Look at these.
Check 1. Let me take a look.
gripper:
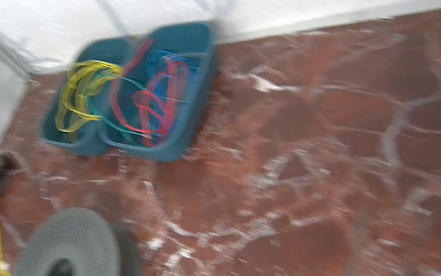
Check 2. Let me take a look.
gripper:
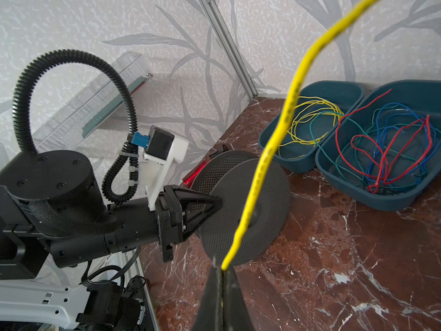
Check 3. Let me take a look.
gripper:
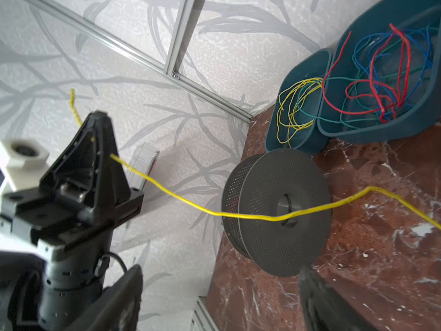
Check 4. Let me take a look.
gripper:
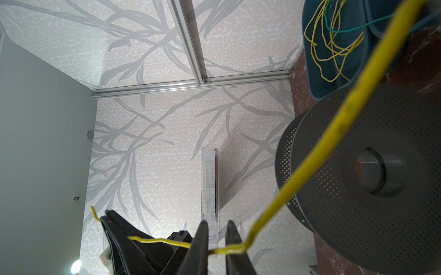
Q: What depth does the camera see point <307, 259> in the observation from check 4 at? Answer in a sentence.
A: The z-distance from the camera to point <307, 259> in the observation from check 4 is 57.9 centimeters.
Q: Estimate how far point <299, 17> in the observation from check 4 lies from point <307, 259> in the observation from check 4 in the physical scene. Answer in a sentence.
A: A straight line from point <307, 259> in the observation from check 4 to point <299, 17> in the observation from check 4 would be 78.0 centimeters long.
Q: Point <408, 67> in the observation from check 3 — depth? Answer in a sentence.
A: The z-distance from the camera to point <408, 67> in the observation from check 3 is 30.0 centimeters.
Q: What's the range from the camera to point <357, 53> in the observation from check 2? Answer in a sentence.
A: Point <357, 53> in the observation from check 2 is at a depth of 44.2 centimeters.
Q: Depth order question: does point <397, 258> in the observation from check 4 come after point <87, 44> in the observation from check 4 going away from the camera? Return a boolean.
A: False
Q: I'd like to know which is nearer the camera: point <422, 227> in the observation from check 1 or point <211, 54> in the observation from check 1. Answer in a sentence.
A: Checking point <422, 227> in the observation from check 1 against point <211, 54> in the observation from check 1, the one with less depth is point <422, 227> in the observation from check 1.
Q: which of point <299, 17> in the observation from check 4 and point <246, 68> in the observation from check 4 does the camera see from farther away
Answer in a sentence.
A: Of the two, point <299, 17> in the observation from check 4 and point <246, 68> in the observation from check 4, the farther is point <246, 68> in the observation from check 4.
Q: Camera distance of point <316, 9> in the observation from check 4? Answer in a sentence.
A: Looking through the camera, point <316, 9> in the observation from check 4 is about 36.9 centimeters away.
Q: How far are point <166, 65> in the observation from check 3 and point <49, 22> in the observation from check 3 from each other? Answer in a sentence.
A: The real-world distance between point <166, 65> in the observation from check 3 and point <49, 22> in the observation from check 3 is approximately 39.4 centimeters.
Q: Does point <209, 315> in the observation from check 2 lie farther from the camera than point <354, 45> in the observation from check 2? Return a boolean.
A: False
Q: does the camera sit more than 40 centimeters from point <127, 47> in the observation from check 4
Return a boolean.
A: True
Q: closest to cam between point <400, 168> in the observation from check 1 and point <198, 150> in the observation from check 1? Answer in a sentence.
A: For point <400, 168> in the observation from check 1 versus point <198, 150> in the observation from check 1, closer to the camera is point <400, 168> in the observation from check 1.
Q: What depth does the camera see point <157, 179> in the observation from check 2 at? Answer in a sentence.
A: Point <157, 179> in the observation from check 2 appears at a camera distance of 22.8 centimeters.
